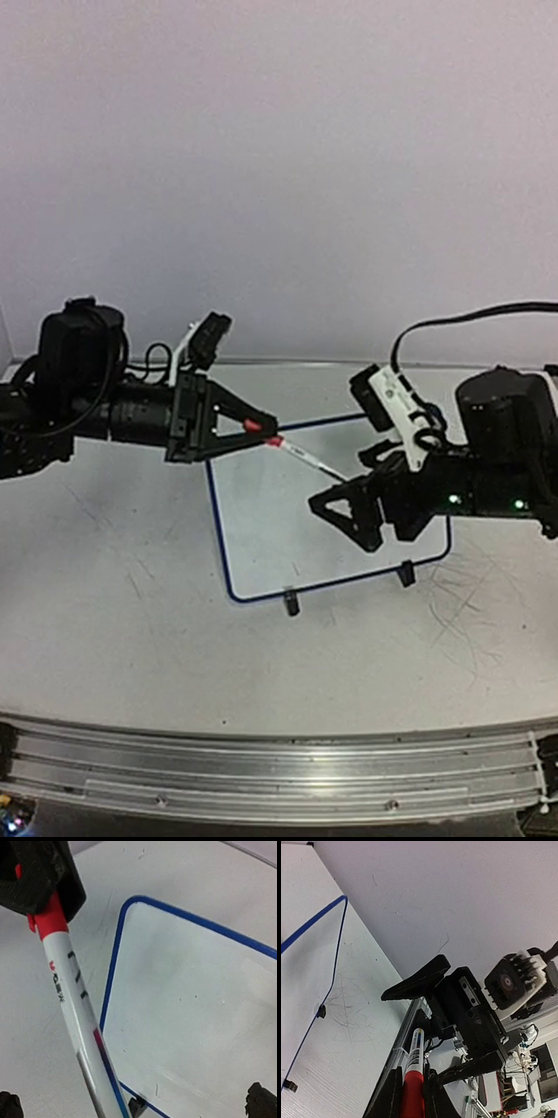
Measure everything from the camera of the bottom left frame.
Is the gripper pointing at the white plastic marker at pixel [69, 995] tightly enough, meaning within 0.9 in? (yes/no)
No.
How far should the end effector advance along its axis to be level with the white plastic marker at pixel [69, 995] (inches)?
0.7 in.
